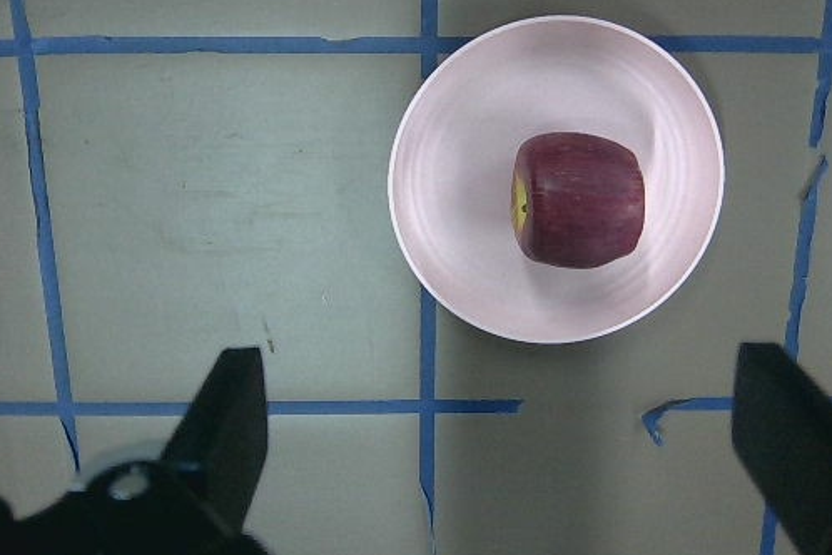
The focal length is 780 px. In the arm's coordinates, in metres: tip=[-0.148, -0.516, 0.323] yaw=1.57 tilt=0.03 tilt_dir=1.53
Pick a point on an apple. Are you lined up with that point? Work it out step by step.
Apple: at (577, 198)
Where the gripper would land: (453, 131)
Error right in the picture ≈ 0.062 m
Error up in the picture ≈ -0.025 m
Picture right, in the arm's axes = (cos(yaw), sin(yaw)) = (cos(1.57), sin(1.57)) = (0.001, 1.000)
Picture up, in the arm's axes = (-sin(yaw), cos(yaw)) = (-1.000, 0.001)
Move = error right × picture right + error up × picture up = 0.062 × (0.001, 1.000) + (-0.025) × (-1.000, 0.001) = (0.025, 0.062) m
Target = tip + move = (-0.148, -0.516) + (0.025, 0.062) = (-0.123, -0.454) m
Length of the move = √(0.025² + 0.062²) = 0.067 m
Lined up (within 0.02 m)? 0.067 ≥ 0.02, so no
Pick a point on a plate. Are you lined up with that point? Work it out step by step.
Plate: at (463, 244)
Where the gripper would land: (453, 131)
Error right in the picture ≈ 0.005 m
Error up in the picture ≈ -0.072 m
Picture right, in the arm's axes = (cos(yaw), sin(yaw)) = (cos(1.57), sin(1.57)) = (0.001, 1.000)
Picture up, in the arm's axes = (-sin(yaw), cos(yaw)) = (-1.000, 0.001)
Move = error right × picture right + error up × picture up = 0.005 × (0.001, 1.000) + (-0.072) × (-1.000, 0.001) = (0.072, 0.005) m
Target = tip + move = (-0.148, -0.516) + (0.072, 0.005) = (-0.076, -0.511) m
Length of the move = √(0.072² + 0.005²) = 0.072 m
Lined up (within 0.02 m)? 0.072 ≥ 0.02, so no
